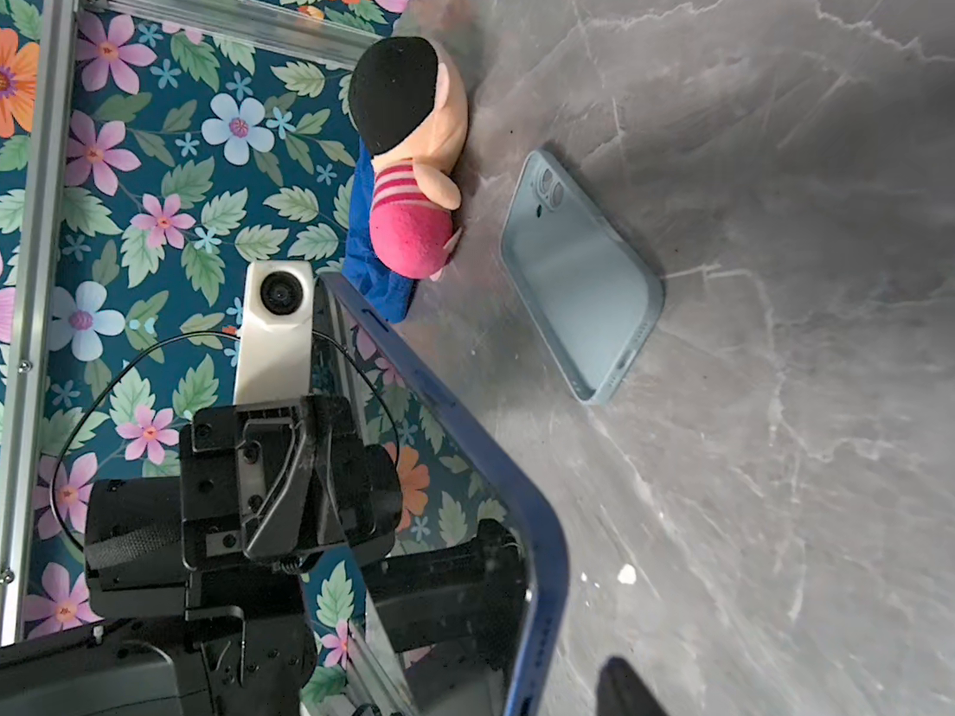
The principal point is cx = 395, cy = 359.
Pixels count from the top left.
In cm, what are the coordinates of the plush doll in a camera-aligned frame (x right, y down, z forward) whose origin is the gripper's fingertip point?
(-2.0, -19.9, 37.3)
